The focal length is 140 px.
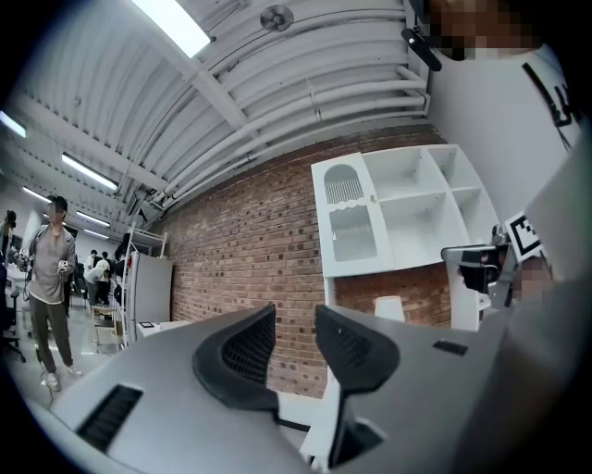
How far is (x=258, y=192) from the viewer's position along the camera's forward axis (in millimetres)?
1380

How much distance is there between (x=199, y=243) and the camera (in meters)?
1.552

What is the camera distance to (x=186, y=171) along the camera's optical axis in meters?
1.412

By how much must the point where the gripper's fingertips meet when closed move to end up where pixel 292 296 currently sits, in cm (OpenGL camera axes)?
(-2.9, -38.5, -83.4)

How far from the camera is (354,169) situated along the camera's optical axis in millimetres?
682

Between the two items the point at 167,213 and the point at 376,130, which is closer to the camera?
the point at 376,130

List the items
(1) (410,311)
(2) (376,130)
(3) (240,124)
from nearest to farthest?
(1) (410,311) → (2) (376,130) → (3) (240,124)

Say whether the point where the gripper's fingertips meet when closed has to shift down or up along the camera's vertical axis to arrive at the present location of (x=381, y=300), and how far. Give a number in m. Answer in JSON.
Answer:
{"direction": "down", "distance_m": 0.242}

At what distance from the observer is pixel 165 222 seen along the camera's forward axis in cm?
233.5

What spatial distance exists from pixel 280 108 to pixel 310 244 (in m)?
1.158

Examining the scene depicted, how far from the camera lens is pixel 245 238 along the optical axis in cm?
126.1

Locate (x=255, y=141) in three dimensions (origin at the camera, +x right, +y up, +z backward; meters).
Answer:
(-0.393, 0.924, -1.200)

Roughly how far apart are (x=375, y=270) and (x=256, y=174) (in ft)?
4.875

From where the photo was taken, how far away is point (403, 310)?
0.656m

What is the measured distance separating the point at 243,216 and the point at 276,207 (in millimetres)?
376

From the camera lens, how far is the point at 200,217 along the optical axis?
1714 millimetres

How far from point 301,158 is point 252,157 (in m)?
0.541

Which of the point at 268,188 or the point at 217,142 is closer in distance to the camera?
the point at 268,188

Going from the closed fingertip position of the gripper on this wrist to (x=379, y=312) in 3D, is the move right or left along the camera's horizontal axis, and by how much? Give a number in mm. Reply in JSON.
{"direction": "right", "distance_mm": 368}

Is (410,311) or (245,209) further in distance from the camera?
(245,209)

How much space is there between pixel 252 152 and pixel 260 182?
1.342ft

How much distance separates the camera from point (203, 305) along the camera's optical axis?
126.0cm

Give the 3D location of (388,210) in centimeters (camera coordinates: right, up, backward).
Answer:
(51.7, 13.6, -68.8)

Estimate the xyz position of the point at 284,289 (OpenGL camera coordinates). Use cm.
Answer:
(-8.3, -39.7, -98.2)

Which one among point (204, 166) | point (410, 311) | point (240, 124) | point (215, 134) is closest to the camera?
point (410, 311)

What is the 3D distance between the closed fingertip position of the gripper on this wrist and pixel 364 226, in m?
0.572

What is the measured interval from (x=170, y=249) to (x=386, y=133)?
3.323 metres
